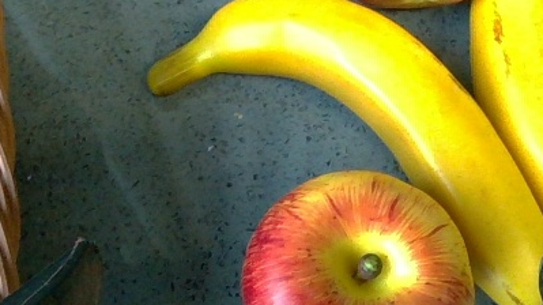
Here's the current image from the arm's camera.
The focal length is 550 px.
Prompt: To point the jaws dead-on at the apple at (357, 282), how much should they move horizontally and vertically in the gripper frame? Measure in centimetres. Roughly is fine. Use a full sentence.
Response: The alignment correction needed for the apple at (357, 282) in the end effector's frame is 2 centimetres to the right and 4 centimetres down.

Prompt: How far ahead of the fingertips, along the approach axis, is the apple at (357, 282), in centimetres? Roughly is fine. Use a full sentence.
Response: For the fingertips to be even with the apple at (357, 282), the arm must advance 4 centimetres.

